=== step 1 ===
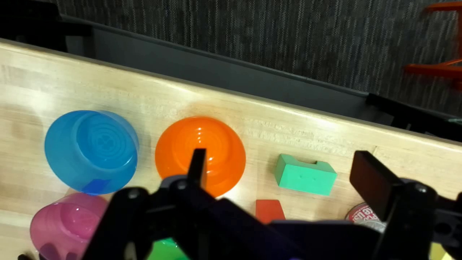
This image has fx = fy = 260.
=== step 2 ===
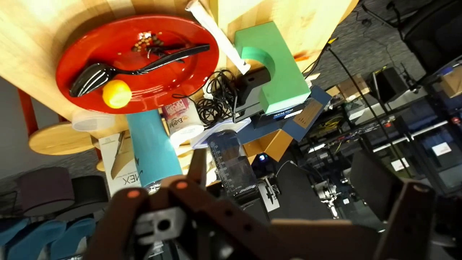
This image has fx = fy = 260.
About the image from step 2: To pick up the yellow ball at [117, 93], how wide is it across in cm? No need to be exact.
The width across the yellow ball at [117, 93] works out to 5 cm.

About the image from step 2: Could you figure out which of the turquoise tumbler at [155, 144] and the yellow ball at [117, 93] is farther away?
Of the two, the turquoise tumbler at [155, 144] and the yellow ball at [117, 93], the farther is the turquoise tumbler.

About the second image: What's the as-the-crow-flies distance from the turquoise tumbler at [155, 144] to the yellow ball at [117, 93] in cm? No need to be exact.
distance from the turquoise tumbler at [155, 144] to the yellow ball at [117, 93] is roughly 16 cm

